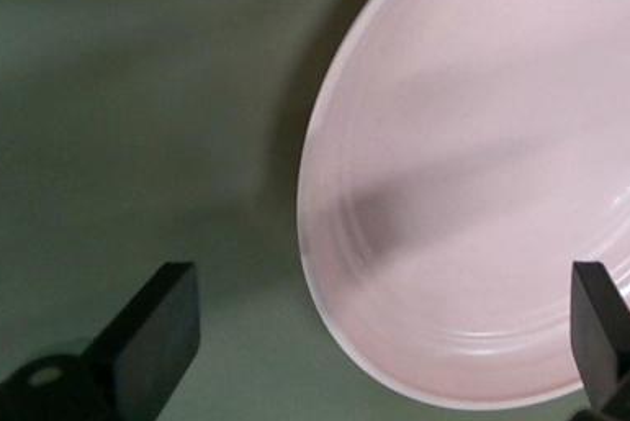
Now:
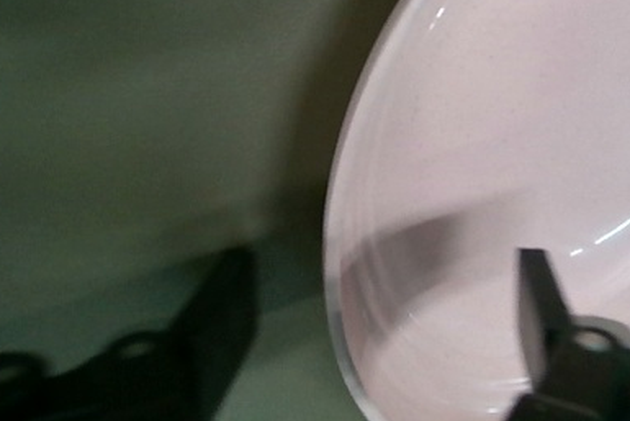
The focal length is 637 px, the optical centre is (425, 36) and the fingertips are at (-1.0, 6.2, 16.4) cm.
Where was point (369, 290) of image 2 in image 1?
[343, 240]
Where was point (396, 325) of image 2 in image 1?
[369, 270]
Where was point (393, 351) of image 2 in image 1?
[366, 293]
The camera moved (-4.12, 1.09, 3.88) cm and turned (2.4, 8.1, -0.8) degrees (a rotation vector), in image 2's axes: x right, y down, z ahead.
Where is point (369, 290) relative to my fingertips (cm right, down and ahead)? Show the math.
In image 1: (343, 240)
Lens distortion: small
With the camera's turn undone = (343, 240) rotated by (-2.4, -8.1, 0.8) degrees = (244, 275)
Shift in x = 244 - 369 = -125 px
Pixels from centre = 244 - 425 = -181 px
Depth = (focal length · move right - pixels from centre · move ahead) / shift = (637 · (-4.12) - (-181) · 3.88) / (-125) = (-2624.44 - (-702.28)) / (-125) = -1922.16 / (-125) = 15.4 cm
Right of the camera = (x - centre x) · depth / focal length = (369 - 425) · 15.4 / 637 = -1.4 cm
Down from the camera = (y - centre y) · depth / focal length = (290 - 36) · 15.4 / 637 = 6.1 cm
Offset = (right, down, depth) - fingertips = (-1.4, 6.1, 15.4) - (-1.0, 6.2, 16.4) = (-0.4, -0.1, -1.0) cm
Is that point where the fingertips would close? yes
